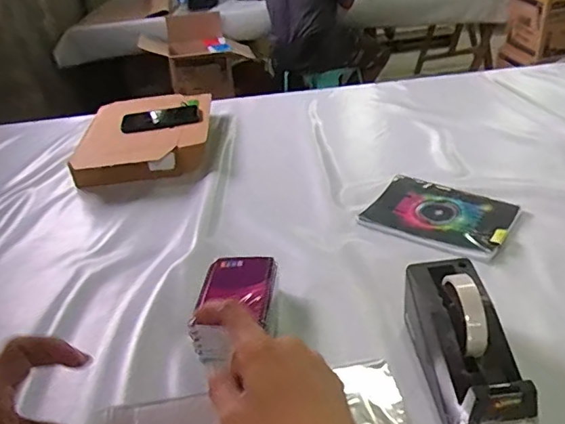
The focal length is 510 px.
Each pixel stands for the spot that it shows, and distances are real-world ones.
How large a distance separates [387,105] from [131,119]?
597 mm

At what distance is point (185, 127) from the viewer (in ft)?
3.424

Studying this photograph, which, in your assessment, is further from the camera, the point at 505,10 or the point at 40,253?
the point at 505,10

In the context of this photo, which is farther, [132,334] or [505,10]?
[505,10]

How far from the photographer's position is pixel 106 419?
54.6 cm

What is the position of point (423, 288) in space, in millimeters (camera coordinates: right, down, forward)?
(157, 86, 562)

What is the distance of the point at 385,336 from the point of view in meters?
0.619

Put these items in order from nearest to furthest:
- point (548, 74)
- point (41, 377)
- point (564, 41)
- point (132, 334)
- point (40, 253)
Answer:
point (41, 377) < point (132, 334) < point (40, 253) < point (548, 74) < point (564, 41)

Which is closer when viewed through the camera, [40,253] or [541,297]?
[541,297]

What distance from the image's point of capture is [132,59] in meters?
2.232

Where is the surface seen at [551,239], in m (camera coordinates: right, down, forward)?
(0.390, 0.040, 0.731)

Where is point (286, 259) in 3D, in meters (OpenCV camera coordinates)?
(0.006, 0.072, 0.765)

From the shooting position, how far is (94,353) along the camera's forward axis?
63.8cm

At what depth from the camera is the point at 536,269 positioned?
2.263ft

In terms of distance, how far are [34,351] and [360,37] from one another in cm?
203.6

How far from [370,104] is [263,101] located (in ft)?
0.881

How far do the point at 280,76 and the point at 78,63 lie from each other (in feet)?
2.838

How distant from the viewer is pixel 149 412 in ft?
1.800

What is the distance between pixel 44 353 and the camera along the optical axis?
328 mm

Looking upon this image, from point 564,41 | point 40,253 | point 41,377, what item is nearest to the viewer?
point 41,377

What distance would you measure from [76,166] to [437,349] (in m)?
0.738

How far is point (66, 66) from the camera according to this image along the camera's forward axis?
7.010 ft

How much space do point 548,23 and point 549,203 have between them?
5.343ft
